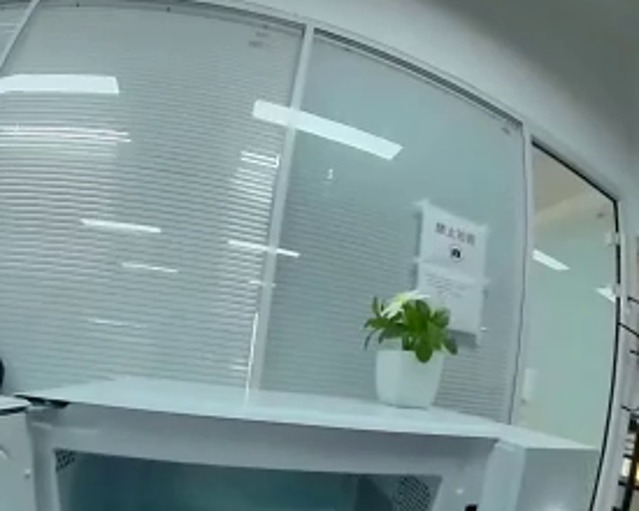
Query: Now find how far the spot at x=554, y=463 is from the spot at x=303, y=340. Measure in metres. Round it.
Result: 0.95 metres
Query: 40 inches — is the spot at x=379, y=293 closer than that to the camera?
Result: No
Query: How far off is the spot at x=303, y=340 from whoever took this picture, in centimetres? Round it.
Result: 112 centimetres
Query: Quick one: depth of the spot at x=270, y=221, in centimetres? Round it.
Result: 120 centimetres
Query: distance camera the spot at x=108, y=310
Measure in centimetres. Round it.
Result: 97 centimetres
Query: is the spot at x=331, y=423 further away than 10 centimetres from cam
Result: Yes
